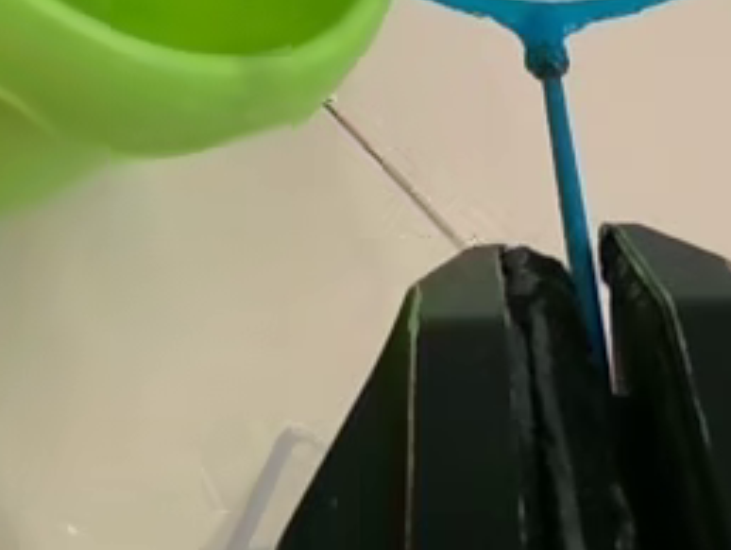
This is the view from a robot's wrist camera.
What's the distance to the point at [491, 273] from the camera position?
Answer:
The point at [491, 273] sits about 8.4 cm away.
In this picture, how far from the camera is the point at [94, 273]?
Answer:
The camera is 24.4 cm from the point at [94, 273].
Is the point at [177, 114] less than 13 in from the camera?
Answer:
Yes
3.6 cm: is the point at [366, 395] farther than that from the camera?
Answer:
Yes
